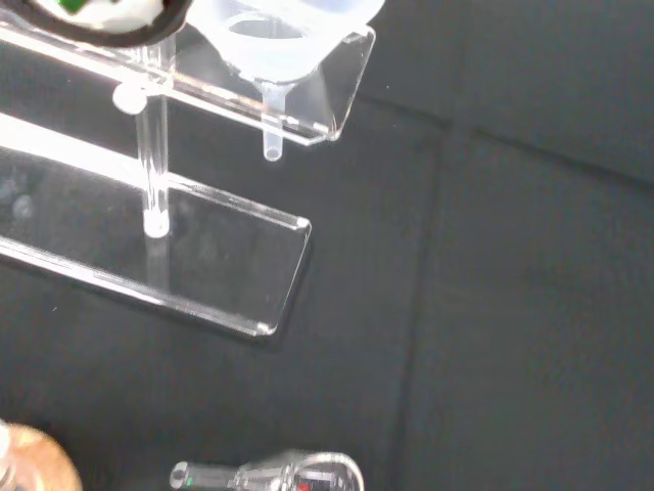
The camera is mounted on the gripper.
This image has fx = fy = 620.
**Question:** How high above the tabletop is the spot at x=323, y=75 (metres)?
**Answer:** 0.187 metres

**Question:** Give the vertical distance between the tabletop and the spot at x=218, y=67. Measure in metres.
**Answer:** 0.187 metres

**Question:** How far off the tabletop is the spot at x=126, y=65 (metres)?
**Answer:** 0.182 metres

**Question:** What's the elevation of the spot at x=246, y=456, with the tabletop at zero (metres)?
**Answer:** 0.000 metres

